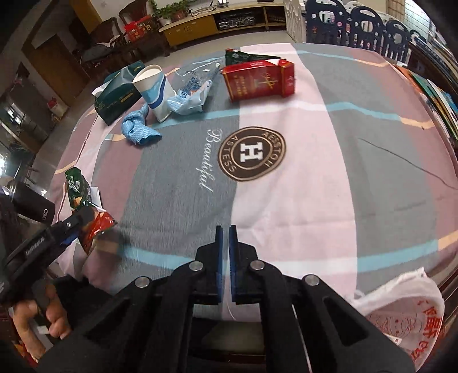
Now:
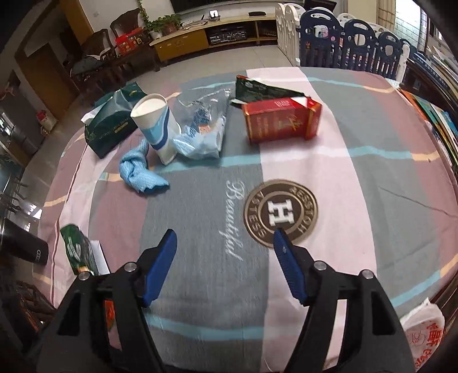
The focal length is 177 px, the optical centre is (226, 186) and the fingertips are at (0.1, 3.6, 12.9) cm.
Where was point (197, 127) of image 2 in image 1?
[189, 91]
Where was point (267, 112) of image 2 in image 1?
[242, 71]
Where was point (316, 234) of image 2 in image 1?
[283, 171]
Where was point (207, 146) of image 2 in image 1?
[193, 102]
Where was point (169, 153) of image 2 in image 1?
[164, 112]
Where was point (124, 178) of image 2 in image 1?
[125, 134]
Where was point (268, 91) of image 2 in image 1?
[250, 58]
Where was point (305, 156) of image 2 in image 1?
[280, 109]
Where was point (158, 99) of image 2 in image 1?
[156, 69]
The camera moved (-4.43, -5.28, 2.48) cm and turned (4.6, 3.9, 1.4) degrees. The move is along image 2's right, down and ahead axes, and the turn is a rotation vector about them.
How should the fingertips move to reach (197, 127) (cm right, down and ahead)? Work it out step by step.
In image 1: (189, 91)
Lens distortion: too large to triangulate
Depth by eye ≈ 24.6 cm
Right of the camera ≈ -4.3 cm
Down from the camera ≈ -8.5 cm
From the fingertips = (right, down, depth) - fingertips = (-4.3, -8.5, 24.6) - (0.1, 3.6, 12.9) = (-4.4, -12.1, 11.7) cm
Between the fingers? no
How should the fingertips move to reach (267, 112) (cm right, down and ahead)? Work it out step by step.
In image 1: (242, 71)
Lens distortion: large, but it has little effect on this depth
Without the rotation = (242, 71) rotated by (-4.6, -3.9, -1.4) degrees = (227, 90)
Parallax in x = 227 - 267 = -40 px
Pixels from centre = 227 - 226 = 1 px
Depth = (focal length × move right - pixels from centre × move ahead) / parallax = (177 × (-4.43) - 1 × 2.48) / (-40) = (-784.11 - 2.48) / (-40) = -786.59 / (-40) = 19.7 cm
Right of the camera ≈ 4.9 cm
Down from the camera ≈ -8.9 cm
From the fingertips = (right, down, depth) - fingertips = (4.9, -8.9, 19.7) - (0.1, 3.6, 12.9) = (4.8, -12.5, 6.8) cm
Between the fingers? no
